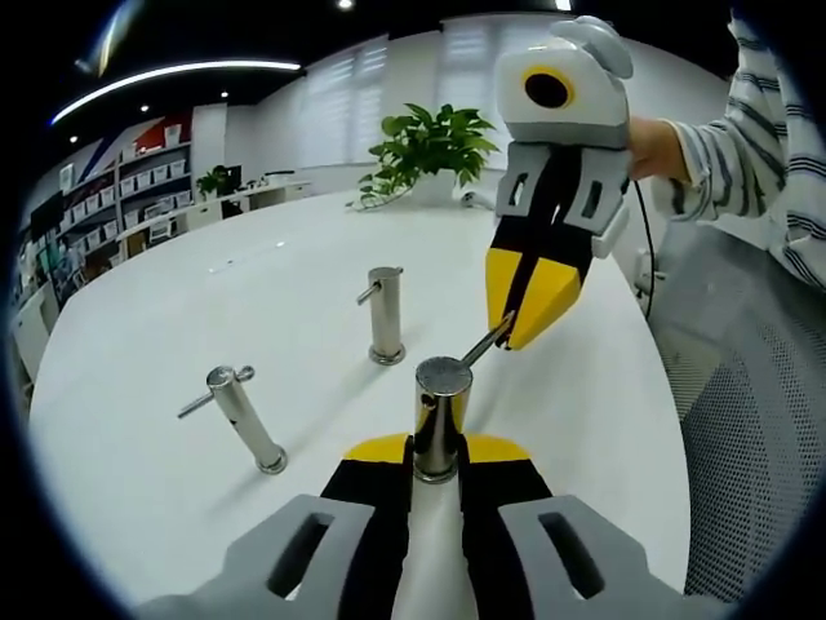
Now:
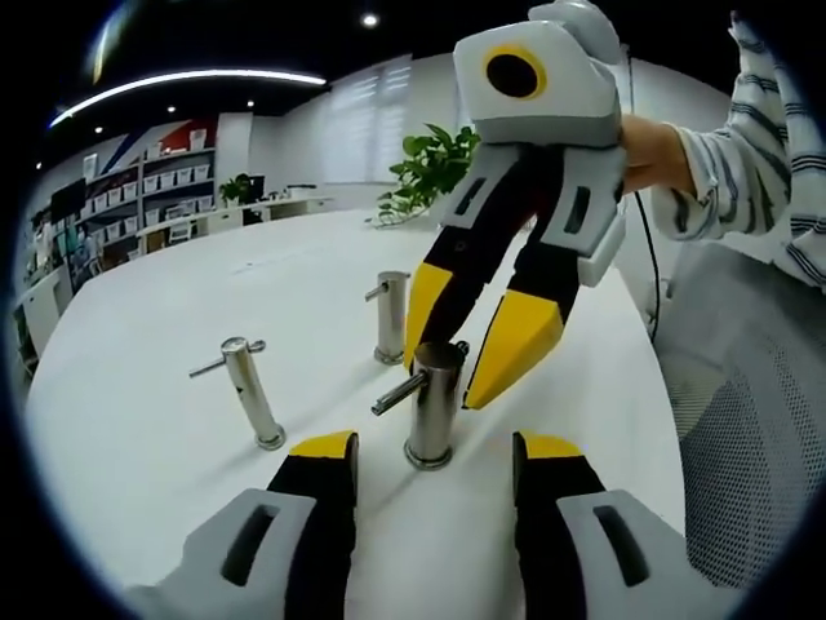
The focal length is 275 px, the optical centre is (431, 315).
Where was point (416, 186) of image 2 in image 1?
[397, 167]
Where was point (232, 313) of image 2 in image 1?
[217, 318]
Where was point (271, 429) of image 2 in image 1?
[272, 453]
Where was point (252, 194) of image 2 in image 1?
[230, 185]
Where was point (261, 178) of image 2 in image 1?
[238, 168]
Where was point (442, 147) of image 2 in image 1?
[422, 126]
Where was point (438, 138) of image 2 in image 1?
[418, 117]
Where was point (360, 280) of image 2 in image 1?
[347, 271]
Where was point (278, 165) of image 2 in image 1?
[254, 154]
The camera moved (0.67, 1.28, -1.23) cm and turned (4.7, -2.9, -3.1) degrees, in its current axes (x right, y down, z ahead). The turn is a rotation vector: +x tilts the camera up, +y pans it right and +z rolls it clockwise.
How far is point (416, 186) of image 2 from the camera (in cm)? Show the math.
Same point in image 1: (397, 167)
Lens distortion: too large to triangulate
Estimated depth: about 79.0 cm
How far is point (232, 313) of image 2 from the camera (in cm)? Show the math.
Same point in image 1: (217, 318)
Lens distortion: too large to triangulate
Estimated depth: about 24.1 cm
